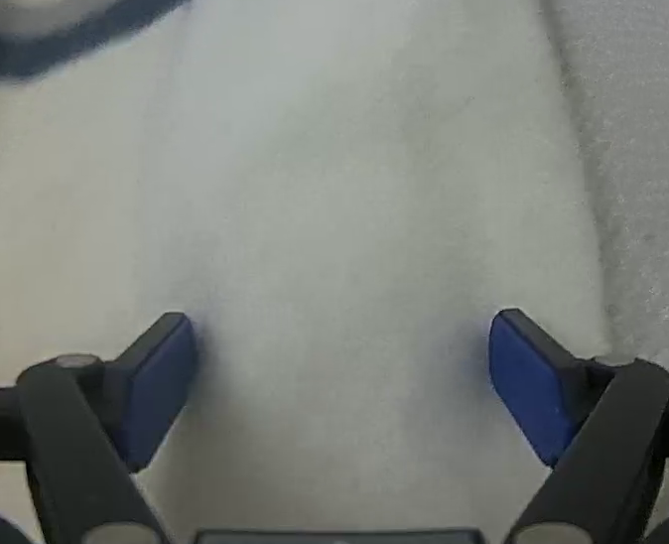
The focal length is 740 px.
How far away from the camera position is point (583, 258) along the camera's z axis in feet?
0.511

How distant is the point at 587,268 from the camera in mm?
155

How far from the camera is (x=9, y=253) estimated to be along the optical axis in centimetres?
22.6

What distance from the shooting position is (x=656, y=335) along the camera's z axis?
170mm

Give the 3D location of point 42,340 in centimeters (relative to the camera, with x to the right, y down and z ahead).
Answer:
(-8.2, 2.1, 19.8)

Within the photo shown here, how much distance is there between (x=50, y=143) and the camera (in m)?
0.245

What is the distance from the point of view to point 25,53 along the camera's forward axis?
0.272 m

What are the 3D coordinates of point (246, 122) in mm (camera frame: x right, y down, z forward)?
(-21, -35, 174)

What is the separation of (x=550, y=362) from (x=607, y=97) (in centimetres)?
12.0

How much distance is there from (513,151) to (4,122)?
190 mm

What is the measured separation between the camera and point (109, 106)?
0.245 meters

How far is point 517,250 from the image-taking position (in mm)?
153

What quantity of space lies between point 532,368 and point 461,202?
0.168 ft

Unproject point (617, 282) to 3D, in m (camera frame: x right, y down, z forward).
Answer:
(0.071, 0.004, 0.177)

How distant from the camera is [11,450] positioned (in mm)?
87
